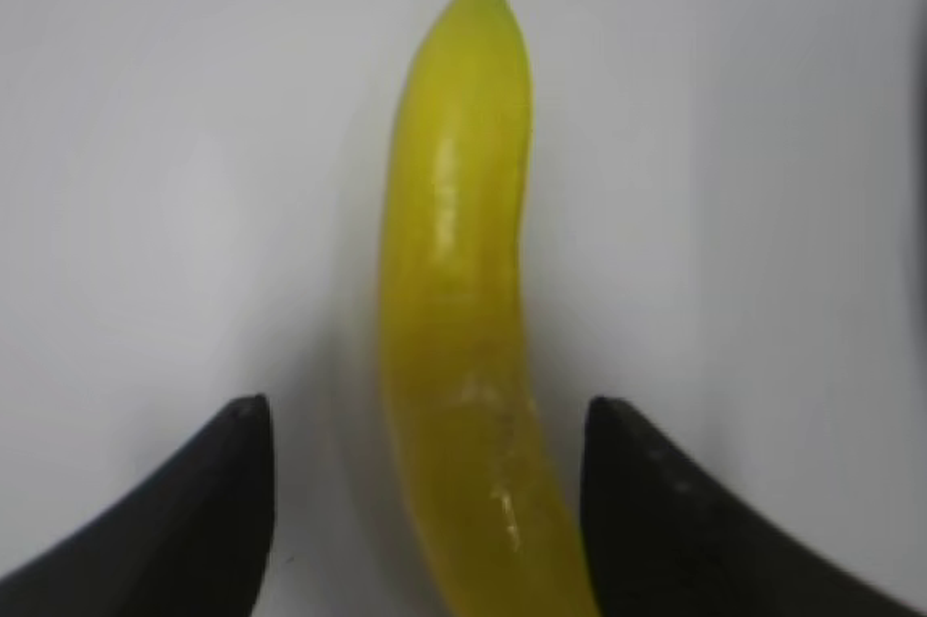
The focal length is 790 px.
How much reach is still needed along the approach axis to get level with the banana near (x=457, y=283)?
approximately 32 mm
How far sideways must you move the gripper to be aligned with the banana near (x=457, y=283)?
6 mm to the right
